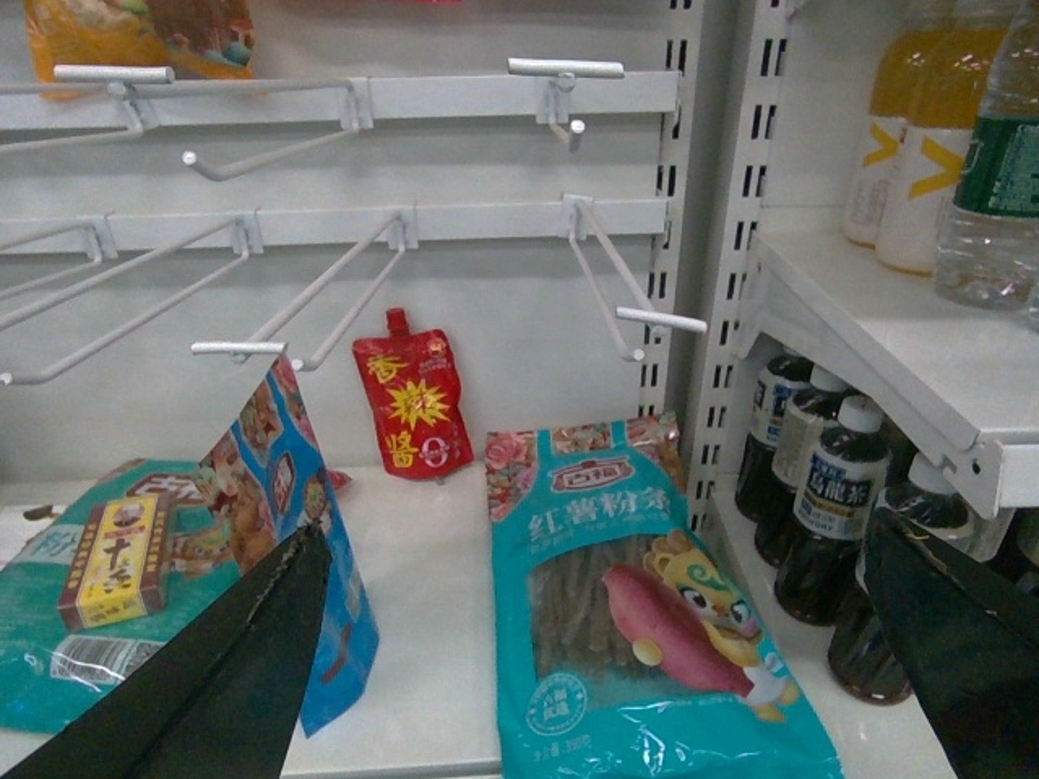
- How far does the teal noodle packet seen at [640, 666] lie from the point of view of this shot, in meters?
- about 0.418 meters
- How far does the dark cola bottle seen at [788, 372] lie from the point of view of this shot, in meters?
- about 0.612 meters
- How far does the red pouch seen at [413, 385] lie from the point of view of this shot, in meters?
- about 0.639 meters
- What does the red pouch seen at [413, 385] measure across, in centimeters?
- about 9.2 centimeters
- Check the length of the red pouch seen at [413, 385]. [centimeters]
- about 17.8 centimeters
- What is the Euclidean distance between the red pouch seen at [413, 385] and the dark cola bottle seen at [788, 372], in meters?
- about 0.358 meters
